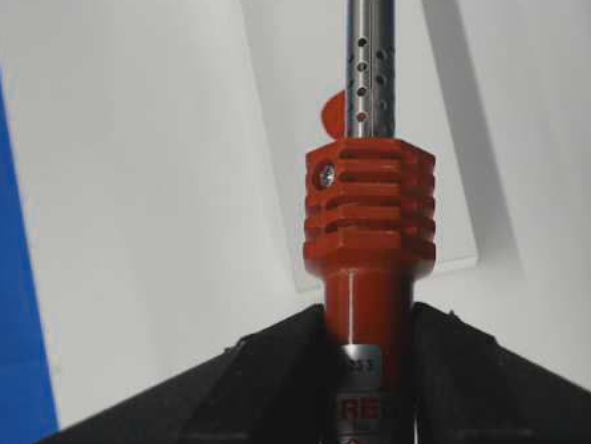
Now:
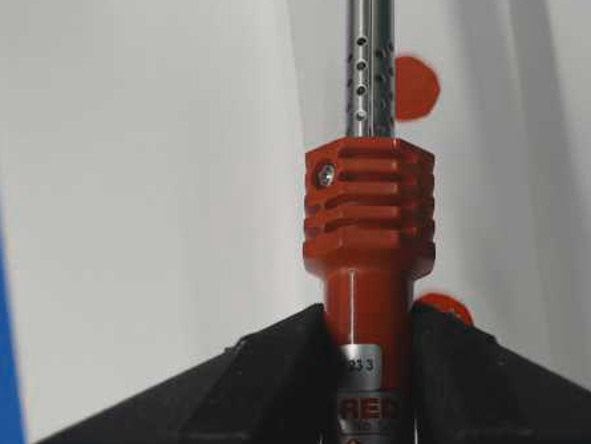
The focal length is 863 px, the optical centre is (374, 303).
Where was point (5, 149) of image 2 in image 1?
[6, 37]
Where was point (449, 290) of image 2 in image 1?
hidden
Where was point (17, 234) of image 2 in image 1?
[19, 102]
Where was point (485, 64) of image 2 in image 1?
out of view
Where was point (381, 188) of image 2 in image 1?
moved
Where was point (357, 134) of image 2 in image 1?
on the gripper
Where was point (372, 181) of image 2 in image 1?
moved
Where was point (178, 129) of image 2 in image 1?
[144, 7]
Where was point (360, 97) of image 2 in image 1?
moved
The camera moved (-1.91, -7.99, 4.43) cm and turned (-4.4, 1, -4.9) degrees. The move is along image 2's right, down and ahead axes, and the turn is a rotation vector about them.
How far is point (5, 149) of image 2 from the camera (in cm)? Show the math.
Same point in image 1: (6, 37)
Lens distortion: small
With the camera's turn undone = (6, 37) rotated by (4.4, -1, 4.9) degrees = (5, -72)
Disparity in y = -72 - 149 = -221 px
Pixels from centre = -72 - 303 = -375 px
Depth = (focal length * move down - pixels from centre * move ahead) / disparity = (863 * (-7.99) - (-375) * 4.43) / (-221) = (-6895.37 - (-1661.25)) / (-221) = -5234.12 / (-221) = 23.7 cm
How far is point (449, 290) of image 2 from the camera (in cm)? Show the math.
Same point in image 1: hidden, so can't triangulate
Depth by eye ≈ 20.7 cm
